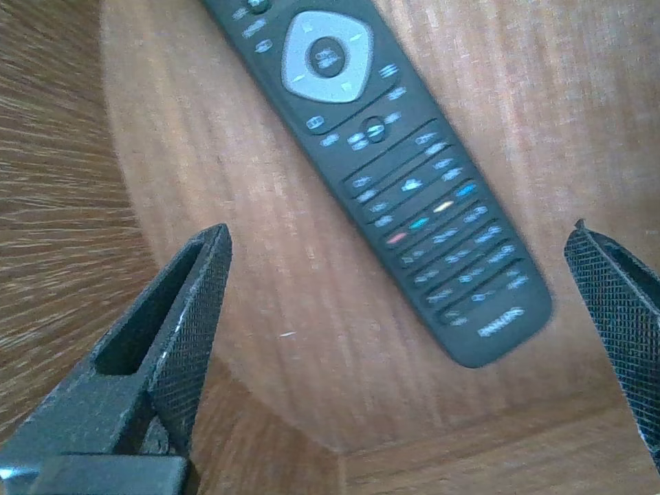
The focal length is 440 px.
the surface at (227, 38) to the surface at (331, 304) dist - 112 millimetres.
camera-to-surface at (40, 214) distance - 129 millimetres.
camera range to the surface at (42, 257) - 124 millimetres.
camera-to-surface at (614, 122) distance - 174 millimetres.
